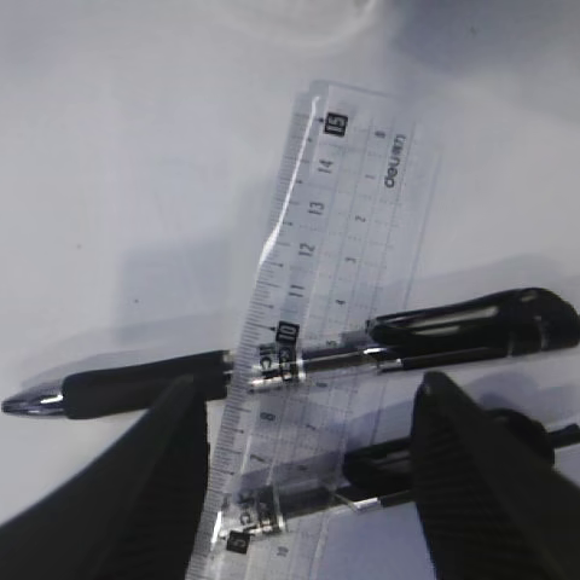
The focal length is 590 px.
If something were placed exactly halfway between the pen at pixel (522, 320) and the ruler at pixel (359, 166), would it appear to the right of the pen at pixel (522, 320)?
no

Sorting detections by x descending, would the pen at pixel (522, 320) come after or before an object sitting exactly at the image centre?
before

